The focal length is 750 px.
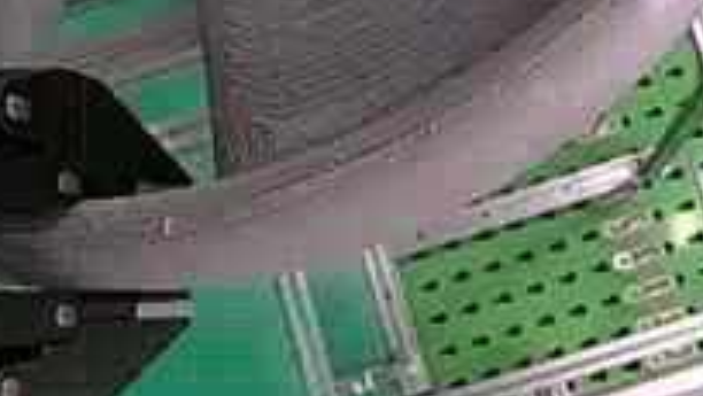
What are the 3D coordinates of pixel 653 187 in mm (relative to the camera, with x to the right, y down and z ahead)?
(444, -17, 1047)

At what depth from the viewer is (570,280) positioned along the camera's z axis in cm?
105.4

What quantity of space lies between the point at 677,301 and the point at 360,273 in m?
0.458

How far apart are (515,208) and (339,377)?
0.438 meters

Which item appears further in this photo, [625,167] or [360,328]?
[625,167]

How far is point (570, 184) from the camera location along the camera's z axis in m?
1.045

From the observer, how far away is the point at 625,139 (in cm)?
107.4

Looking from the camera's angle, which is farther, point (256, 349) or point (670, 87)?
point (670, 87)

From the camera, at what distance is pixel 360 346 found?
91.0 centimetres

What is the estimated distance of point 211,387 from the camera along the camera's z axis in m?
0.481

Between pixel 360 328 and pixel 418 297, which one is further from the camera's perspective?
pixel 418 297

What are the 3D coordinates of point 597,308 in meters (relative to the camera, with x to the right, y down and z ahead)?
(0.358, 0.160, 1.037)

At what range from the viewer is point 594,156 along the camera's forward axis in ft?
3.545

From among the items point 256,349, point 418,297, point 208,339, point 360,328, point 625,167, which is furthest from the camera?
point 418,297

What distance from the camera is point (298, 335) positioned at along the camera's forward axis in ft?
2.169

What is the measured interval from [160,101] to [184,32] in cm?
31.3

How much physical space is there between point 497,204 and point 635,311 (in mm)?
255

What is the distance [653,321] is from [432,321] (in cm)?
32.3

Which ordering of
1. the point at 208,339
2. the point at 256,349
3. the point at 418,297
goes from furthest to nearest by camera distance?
the point at 418,297 → the point at 256,349 → the point at 208,339

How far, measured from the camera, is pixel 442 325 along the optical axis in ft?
3.564

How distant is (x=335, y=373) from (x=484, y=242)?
421 millimetres

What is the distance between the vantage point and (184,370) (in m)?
0.455

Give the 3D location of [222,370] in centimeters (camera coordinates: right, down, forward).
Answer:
(-8.3, 11.4, 50.5)
